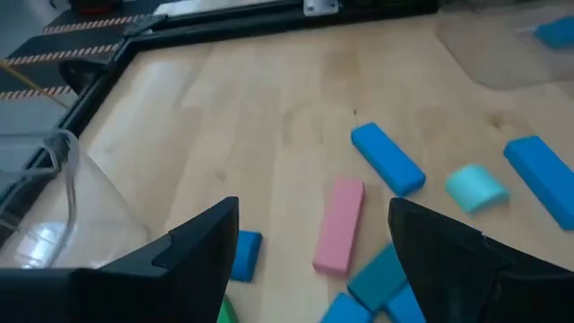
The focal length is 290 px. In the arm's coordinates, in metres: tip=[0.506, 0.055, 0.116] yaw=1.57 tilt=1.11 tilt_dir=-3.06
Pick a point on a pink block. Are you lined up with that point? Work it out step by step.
Pink block: at (332, 260)
Going straight down, the gripper lands at: (331, 303)
Error right in the image ≈ 0.004 m
Error up in the image ≈ 0.027 m
Image right, in the arm's axes = (cos(yaw), sin(yaw)) = (cos(1.57), sin(1.57)) = (0.001, 1.000)
Image up, in the arm's axes = (-sin(yaw), cos(yaw)) = (-1.000, 0.001)
Move = error right · image right + error up · image up = 0.004 · (0.001, 1.000) + 0.027 · (-1.000, 0.001) = (-0.027, 0.004) m
New position = tip + move = (0.506, 0.055) + (-0.027, 0.004) = (0.479, 0.059) m
Length of the move = √((-0.027)² + 0.004²) = 0.027 m
Lined up (within 0.02 m)? 0.027 ≥ 0.02, so no
